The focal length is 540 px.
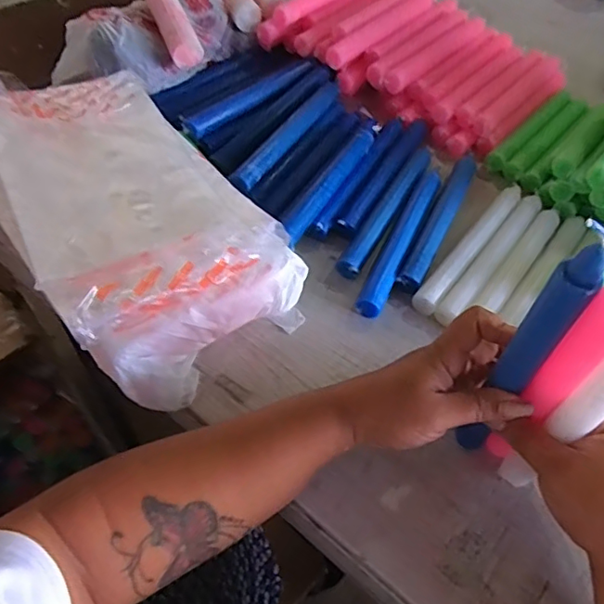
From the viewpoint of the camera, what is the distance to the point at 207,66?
666mm

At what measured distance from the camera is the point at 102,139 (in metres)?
0.51

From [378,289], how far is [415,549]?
0.21 meters

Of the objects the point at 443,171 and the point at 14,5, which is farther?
the point at 14,5

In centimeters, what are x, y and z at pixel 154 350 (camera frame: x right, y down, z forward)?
(-10.9, 3.6, 40.2)

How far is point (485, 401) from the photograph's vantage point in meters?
0.33

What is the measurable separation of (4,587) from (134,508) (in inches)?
3.12

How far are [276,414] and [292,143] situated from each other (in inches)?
12.75

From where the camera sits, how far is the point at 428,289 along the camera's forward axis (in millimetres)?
470

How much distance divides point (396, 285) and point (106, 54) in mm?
405

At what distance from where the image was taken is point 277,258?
1.437ft

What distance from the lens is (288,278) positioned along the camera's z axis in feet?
1.47

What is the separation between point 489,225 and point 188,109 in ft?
1.13

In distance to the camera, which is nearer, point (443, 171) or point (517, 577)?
point (517, 577)

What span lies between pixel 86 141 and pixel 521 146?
45.7cm

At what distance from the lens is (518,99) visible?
0.65 meters

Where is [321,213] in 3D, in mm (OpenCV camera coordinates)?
(19, -83, 513)

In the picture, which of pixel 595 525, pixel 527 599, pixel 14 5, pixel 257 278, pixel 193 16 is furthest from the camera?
pixel 14 5

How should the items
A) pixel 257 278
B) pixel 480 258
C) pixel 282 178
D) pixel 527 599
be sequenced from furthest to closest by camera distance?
1. pixel 282 178
2. pixel 480 258
3. pixel 257 278
4. pixel 527 599

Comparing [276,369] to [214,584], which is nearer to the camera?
[276,369]

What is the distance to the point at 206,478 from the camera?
0.34 m

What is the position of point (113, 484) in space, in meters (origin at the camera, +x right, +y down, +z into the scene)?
(-0.114, 0.111, 0.326)

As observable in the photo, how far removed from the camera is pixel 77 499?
31.6 centimetres
